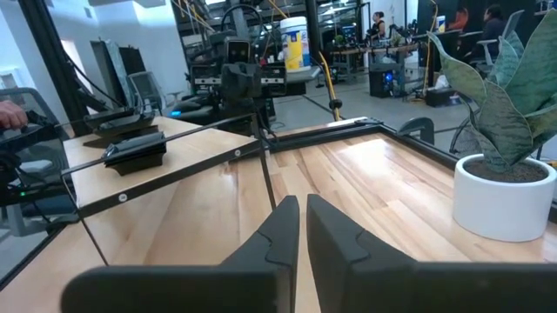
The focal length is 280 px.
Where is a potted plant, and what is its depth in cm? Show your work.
Location: (503, 181)
Endpoints: (497, 58), (522, 241)
Size in the image = sqrt((522 - 497)^2 + (241 - 58)^2) = 185 px
Real size: about 21.4 cm
Depth = focal length * real size / size in the image = 280 * 21.4 / 185 = 32.4 cm
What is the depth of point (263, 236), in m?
0.070
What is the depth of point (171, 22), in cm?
482.3
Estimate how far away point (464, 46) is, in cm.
370.8
